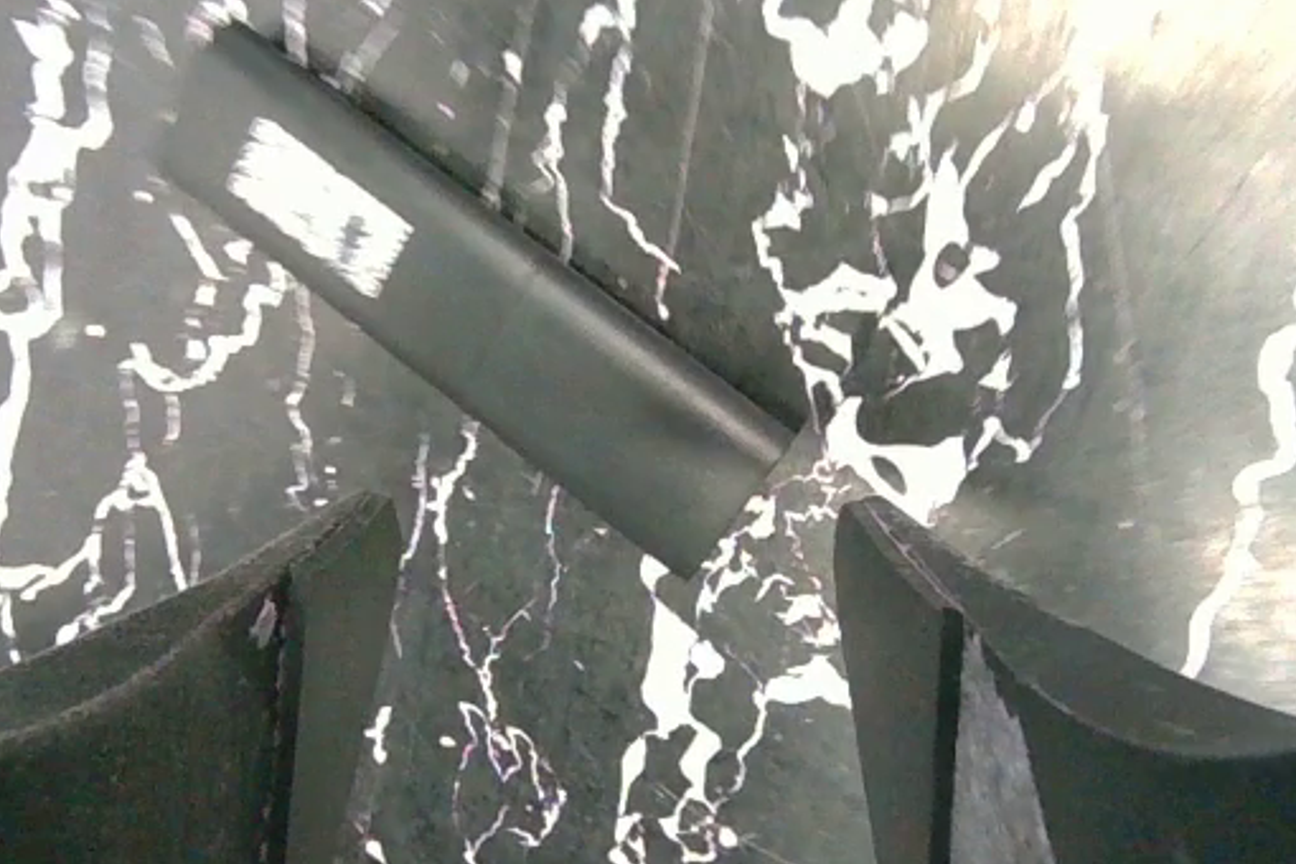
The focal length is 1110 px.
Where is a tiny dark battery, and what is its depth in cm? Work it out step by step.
Location: (496, 324)
Edge pixels: (186, 92), (741, 508)
Span in pixels = √((741 − 186)² + (508 − 92)²) = 694 px
Actual span ≈ 15.1 cm
Depth = focal length × actual span / span in pixels = 1110 × 15.1 / 694 = 24.2 cm
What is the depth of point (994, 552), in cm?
21.5
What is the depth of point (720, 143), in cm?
21.6
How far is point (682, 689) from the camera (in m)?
0.244
